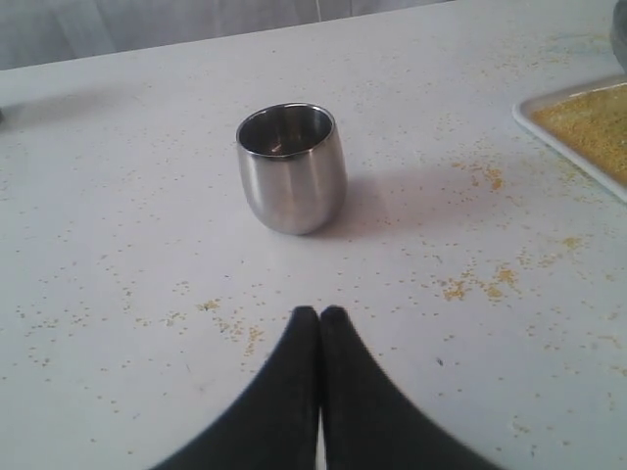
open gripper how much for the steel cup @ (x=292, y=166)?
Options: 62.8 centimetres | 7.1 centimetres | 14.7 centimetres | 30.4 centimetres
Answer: 7.1 centimetres
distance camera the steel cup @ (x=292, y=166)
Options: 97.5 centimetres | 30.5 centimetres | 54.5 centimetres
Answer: 30.5 centimetres
